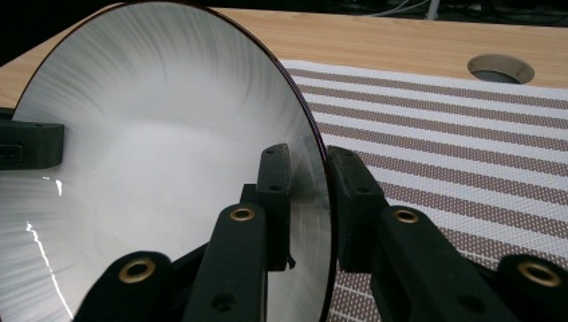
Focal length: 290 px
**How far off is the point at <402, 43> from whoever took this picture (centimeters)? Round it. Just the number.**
30

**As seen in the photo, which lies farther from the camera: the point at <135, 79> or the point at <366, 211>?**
point at <135, 79>

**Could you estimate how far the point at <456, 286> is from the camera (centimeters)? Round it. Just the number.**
5

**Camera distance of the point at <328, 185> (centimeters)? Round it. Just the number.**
9

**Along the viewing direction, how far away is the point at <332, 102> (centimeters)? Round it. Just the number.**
25

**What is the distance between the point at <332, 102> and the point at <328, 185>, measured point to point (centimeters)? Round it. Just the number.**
17

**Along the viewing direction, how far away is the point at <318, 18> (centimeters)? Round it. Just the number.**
35

